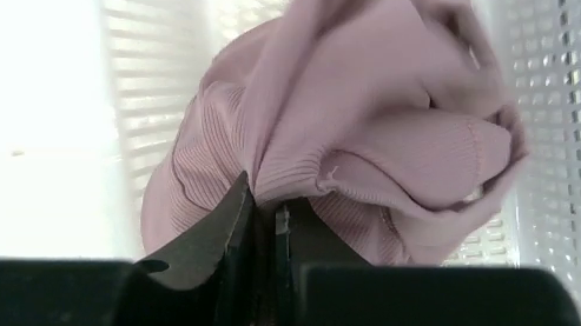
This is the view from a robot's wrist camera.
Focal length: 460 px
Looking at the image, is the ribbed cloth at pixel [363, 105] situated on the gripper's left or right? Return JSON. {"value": "right"}
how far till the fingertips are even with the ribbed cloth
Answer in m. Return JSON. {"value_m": 0.015}
